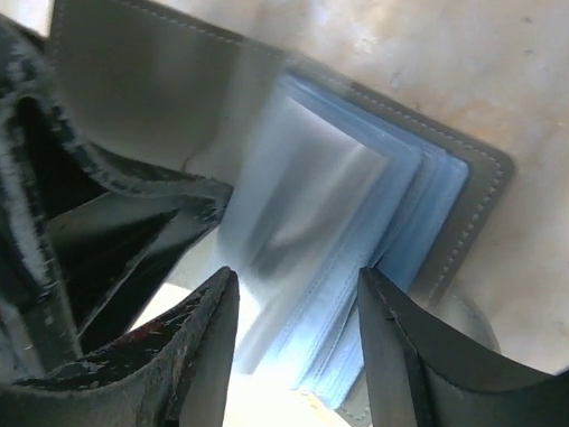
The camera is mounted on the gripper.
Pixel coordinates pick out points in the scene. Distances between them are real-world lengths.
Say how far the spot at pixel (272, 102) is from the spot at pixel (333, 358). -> 0.089 m.
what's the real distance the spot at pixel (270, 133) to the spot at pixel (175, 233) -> 0.045 m.
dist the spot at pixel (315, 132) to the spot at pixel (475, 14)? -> 0.057 m.
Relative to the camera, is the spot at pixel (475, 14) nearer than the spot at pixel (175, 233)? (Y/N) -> Y.
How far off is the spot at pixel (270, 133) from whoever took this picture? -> 0.160 m.
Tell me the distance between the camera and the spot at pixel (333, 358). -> 0.161 m.
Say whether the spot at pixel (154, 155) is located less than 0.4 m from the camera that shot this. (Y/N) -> Y.
